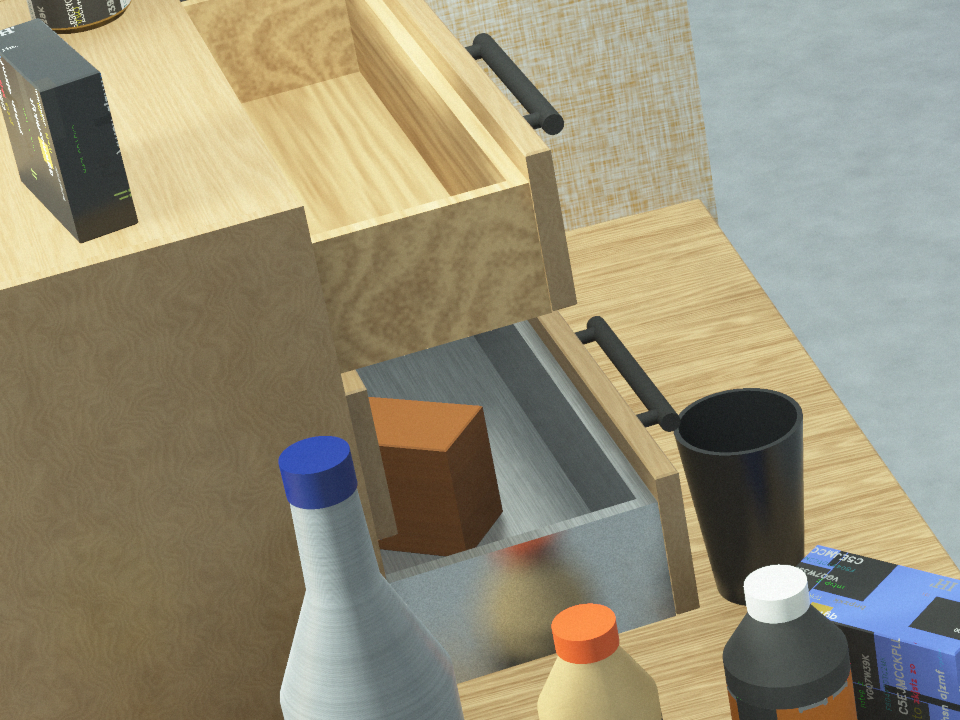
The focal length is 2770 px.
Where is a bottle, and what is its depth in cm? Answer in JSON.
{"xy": [787, 654], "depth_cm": 130.5}
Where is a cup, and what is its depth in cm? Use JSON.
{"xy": [745, 481], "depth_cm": 147.6}
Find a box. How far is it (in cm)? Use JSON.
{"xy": [63, 132], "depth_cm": 117.6}
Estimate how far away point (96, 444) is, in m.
1.214
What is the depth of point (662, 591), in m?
1.348
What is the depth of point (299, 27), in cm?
153.0
